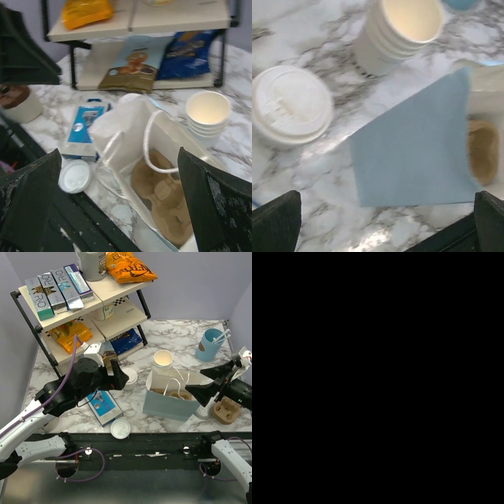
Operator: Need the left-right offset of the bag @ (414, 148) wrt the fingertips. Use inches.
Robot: Right by 0.8in
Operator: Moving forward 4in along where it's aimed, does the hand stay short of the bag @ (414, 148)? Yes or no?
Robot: Yes
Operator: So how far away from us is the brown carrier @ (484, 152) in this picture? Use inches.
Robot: 18.4in
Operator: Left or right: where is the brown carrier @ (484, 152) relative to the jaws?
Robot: Right
